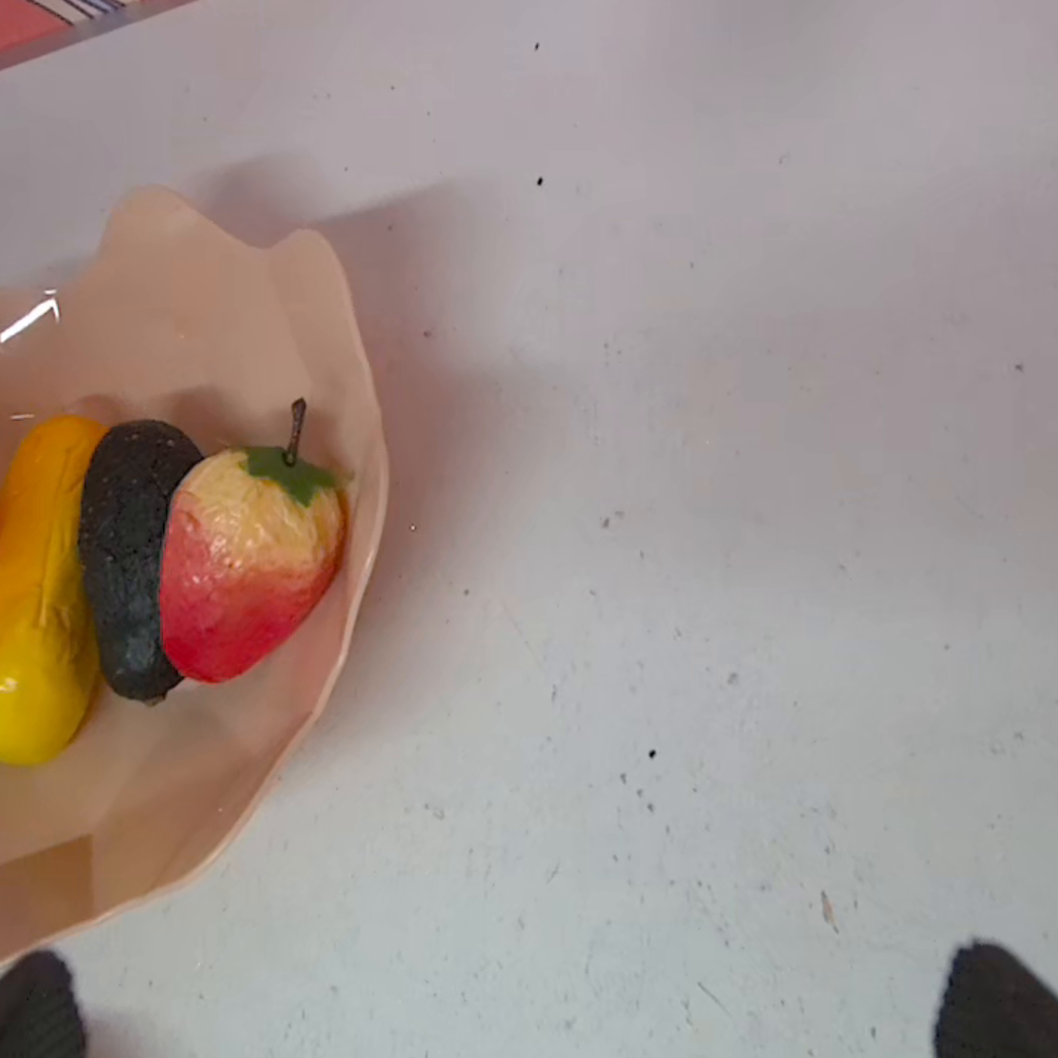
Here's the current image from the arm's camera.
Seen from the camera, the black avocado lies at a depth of 0.35 m.
